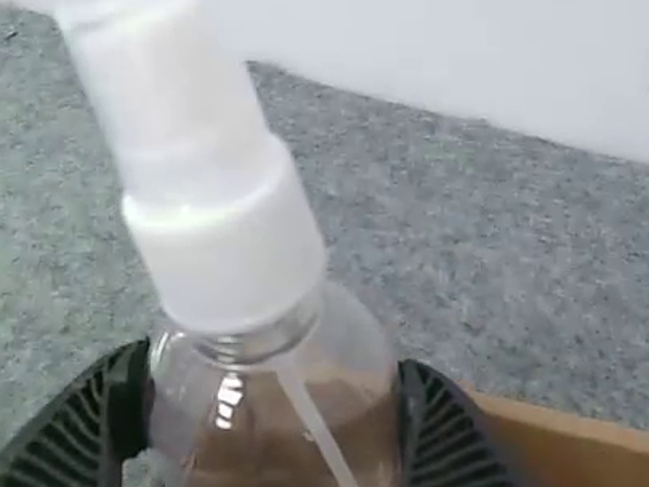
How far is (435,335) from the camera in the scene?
22.9 cm

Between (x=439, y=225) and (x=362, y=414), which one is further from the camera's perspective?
(x=439, y=225)

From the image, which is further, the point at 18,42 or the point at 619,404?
the point at 18,42

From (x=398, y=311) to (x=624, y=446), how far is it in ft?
0.326

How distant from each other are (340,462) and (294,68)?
0.255 meters

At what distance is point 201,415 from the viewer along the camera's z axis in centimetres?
10.9

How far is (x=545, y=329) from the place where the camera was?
0.230m

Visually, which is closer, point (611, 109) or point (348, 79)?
point (611, 109)

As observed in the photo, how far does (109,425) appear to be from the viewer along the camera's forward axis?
0.348 feet

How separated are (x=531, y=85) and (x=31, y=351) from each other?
21.1 cm

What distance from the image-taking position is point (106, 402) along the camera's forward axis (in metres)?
0.108

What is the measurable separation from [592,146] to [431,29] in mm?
79

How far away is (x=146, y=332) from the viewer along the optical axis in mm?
231

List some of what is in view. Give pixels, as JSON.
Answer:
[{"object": "clear bottle", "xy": [262, 434]}]

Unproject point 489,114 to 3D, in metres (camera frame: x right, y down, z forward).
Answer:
(0.069, -0.054, 0.307)

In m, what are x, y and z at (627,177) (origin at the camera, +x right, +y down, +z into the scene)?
(0.114, -0.025, 0.279)

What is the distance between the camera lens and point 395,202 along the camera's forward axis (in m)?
0.274

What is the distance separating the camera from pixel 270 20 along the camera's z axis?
32.9 cm
